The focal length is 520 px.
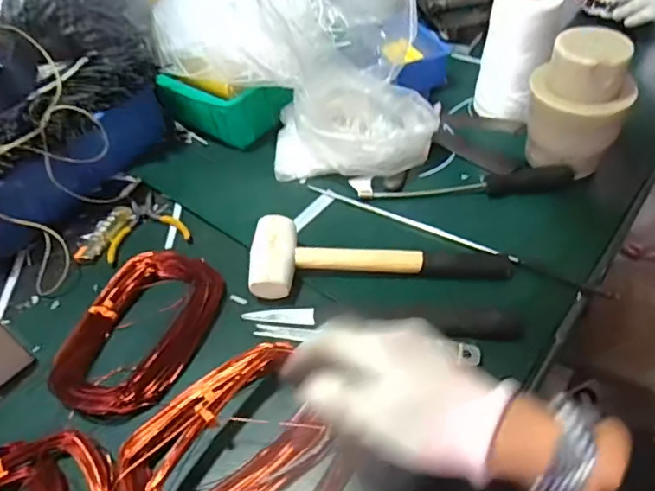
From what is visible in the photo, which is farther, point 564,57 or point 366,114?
point 366,114

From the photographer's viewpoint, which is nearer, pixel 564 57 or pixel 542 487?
pixel 542 487

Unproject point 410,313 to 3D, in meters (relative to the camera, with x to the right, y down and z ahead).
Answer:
(0.082, 0.067, 0.505)

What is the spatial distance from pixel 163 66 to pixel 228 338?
40.1 centimetres

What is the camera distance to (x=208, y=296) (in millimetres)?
537

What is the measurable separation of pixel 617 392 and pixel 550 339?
2.438 ft

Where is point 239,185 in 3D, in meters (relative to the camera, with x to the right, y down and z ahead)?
(-0.110, -0.076, 0.672)

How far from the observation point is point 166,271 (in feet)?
1.81

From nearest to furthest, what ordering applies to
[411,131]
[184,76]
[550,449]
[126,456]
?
[550,449] → [126,456] → [411,131] → [184,76]

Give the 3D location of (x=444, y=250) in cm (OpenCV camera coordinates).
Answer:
(12.4, 0.5, 54.4)

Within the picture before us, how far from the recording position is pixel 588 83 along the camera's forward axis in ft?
1.73

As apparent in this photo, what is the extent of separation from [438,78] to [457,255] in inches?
13.42

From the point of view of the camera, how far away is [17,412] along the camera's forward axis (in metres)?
0.48

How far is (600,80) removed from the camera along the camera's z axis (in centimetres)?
51.6

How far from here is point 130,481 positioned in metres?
0.41

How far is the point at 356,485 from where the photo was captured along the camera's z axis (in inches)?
15.70

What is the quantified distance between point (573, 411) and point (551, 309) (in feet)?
0.74

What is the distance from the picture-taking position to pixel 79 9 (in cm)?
65.0

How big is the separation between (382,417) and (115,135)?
0.53 m

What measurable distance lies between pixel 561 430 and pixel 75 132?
55.1cm

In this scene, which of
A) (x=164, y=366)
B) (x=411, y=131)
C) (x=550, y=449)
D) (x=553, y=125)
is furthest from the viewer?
(x=411, y=131)

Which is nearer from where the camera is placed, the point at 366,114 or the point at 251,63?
the point at 251,63

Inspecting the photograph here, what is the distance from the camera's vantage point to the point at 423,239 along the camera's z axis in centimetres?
56.6
